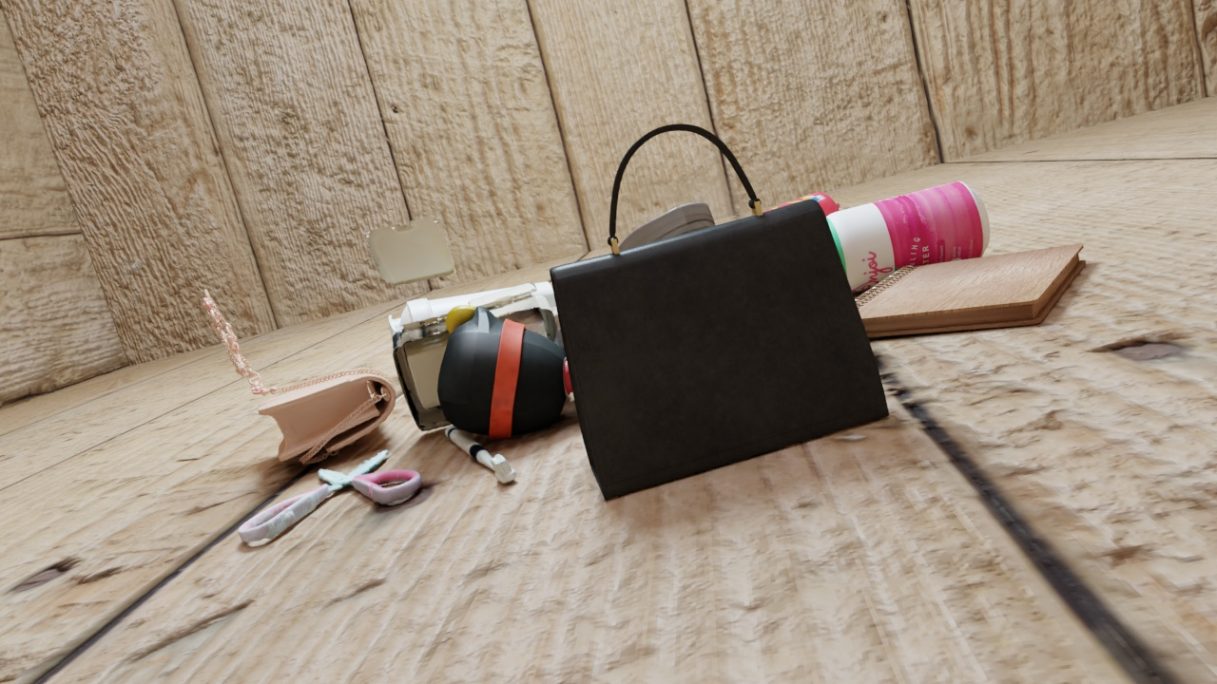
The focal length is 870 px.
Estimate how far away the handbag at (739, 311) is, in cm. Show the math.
Opposite edges: (656, 127), (753, 458)
Real size ≈ 20.7 cm
Apparent size = √((753 - 656)² + (458 - 127)²) = 345 px
Distance = focal length · real size / apparent size = 870 · 20.7 / 345 = 52.2 cm
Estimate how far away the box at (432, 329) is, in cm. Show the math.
Opposite edges: (408, 224), (452, 424)
Real size ≈ 18.1 cm
Apparent size = √((452 - 408)² + (424 - 224)²) = 205 px
Distance = focal length · real size / apparent size = 870 · 18.1 / 205 = 76.8 cm
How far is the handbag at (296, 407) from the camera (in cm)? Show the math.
Opposite edges: (202, 302), (396, 394)
Real size ≈ 19.8 cm
Apparent size = √((396 - 202)² + (394 - 302)²) = 215 px
Distance = focal length · real size / apparent size = 870 · 19.8 / 215 = 80.1 cm
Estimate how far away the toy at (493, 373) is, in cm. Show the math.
Opposite edges: (487, 308), (488, 436)
Real size ≈ 10.2 cm
Apparent size = √((488 - 487)² + (436 - 308)²) = 128 px
Distance = focal length · real size / apparent size = 870 · 10.2 / 128 = 69.3 cm
